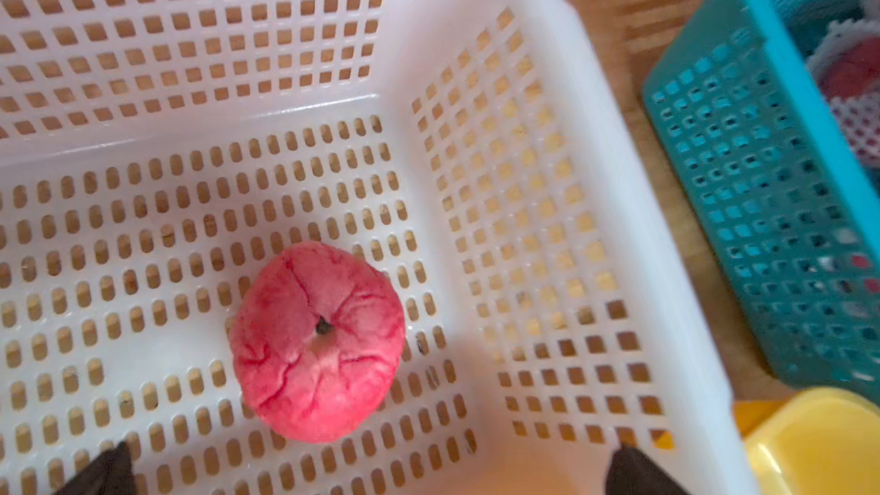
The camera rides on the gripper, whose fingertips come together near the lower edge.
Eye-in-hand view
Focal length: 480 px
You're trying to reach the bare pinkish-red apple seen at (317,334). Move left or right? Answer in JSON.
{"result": "left"}

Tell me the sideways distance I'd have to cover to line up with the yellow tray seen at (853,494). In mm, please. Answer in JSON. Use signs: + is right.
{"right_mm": 239}

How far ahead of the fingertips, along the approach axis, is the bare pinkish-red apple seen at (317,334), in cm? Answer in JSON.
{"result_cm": 6.5}

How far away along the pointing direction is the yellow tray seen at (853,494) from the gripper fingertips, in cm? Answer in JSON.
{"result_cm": 8.6}

